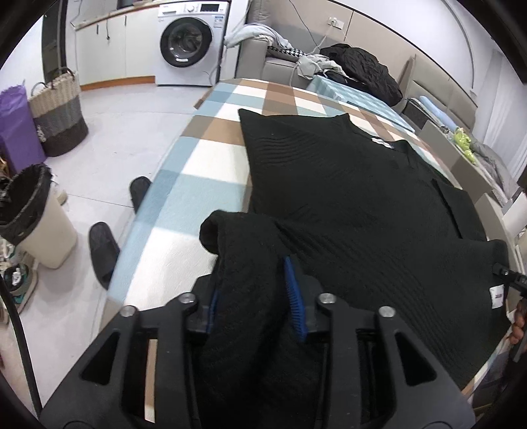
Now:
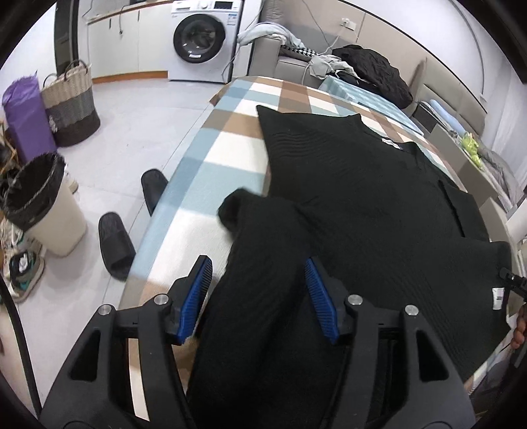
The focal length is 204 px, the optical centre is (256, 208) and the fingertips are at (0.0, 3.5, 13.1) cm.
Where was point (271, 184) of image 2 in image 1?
[252, 195]
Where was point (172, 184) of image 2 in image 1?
[148, 200]
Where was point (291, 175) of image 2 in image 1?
[274, 185]
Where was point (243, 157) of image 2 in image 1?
[223, 166]
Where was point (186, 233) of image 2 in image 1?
[163, 253]
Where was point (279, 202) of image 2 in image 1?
[260, 219]
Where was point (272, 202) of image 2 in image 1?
[252, 221]
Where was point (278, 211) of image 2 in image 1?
[259, 229]
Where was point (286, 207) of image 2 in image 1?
[267, 223]
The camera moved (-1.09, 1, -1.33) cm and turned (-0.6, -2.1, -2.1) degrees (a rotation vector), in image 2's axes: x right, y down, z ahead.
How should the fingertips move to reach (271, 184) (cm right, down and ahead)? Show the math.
In image 1: (252, 195)
Lens distortion: small
Without the rotation = (252, 195) rotated by (0.6, 2.1, 2.1) degrees = (260, 193)
Parallax in x = 260 - 271 = -11 px
Pixels from centre = 260 - 256 = 4 px
Depth = (focal length × move right - pixels from centre × move ahead) / parallax = (204 × (-1.09) - 4 × (-1.33)) / (-11) = (-222.36 - (-5.32)) / (-11) = -217.04 / (-11) = 19.7 cm
Right of the camera = (x - centre x) × depth / focal length = (271 - 256) × 19.7 / 204 = 1.4 cm
Down from the camera = (y - centre y) × depth / focal length = (184 - 208) × 19.7 / 204 = -2.3 cm
From the fingertips = (right, down, depth) - fingertips = (1.4, -2.3, 19.7) - (0.0, 3.5, 13.1) = (1.4, -5.8, 6.6) cm
Between the fingers? no
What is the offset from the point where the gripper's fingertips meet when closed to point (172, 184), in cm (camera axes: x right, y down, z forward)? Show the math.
In image 1: (148, 200)
Lens distortion: too large to triangulate
Depth ≈ 18.5 cm
Right of the camera ≈ -8.1 cm
Down from the camera ≈ -2.3 cm
From the fingertips = (right, down, depth) - fingertips = (-8.1, -2.3, 18.5) - (0.0, 3.5, 13.1) = (-8.1, -5.8, 5.4) cm
Between the fingers? no
